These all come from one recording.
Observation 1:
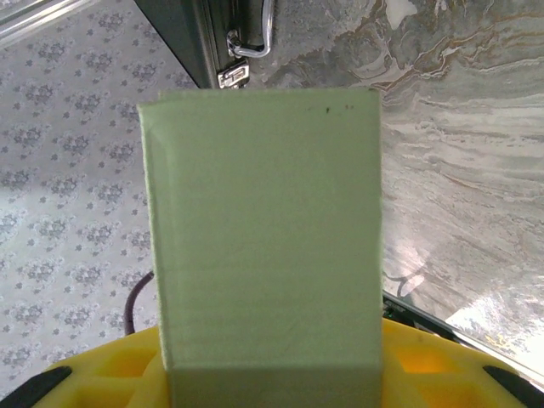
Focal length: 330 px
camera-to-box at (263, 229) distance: 6.0 centimeters.
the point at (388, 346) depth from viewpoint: 7.0 centimeters.
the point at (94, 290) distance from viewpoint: 67.5 centimeters.
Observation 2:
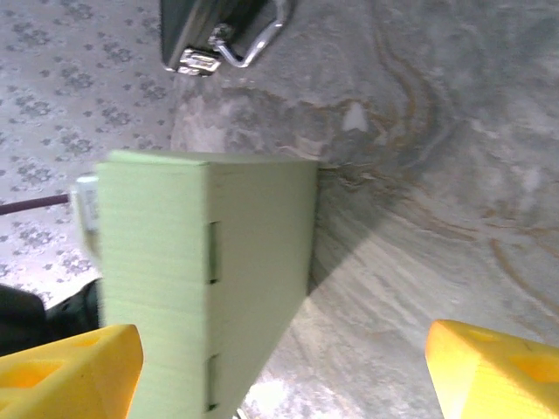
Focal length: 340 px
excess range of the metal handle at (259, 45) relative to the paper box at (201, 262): 19.6 centimeters.
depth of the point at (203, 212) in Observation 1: 6.0 centimeters.
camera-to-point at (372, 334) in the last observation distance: 19.4 centimeters.
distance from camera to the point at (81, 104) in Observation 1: 66.1 centimeters.
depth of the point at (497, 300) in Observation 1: 25.6 centimeters.
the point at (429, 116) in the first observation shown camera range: 20.5 centimeters.
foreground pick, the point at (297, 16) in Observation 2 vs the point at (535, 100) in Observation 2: The point at (535, 100) in Observation 2.
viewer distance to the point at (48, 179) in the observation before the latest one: 65.2 centimeters.
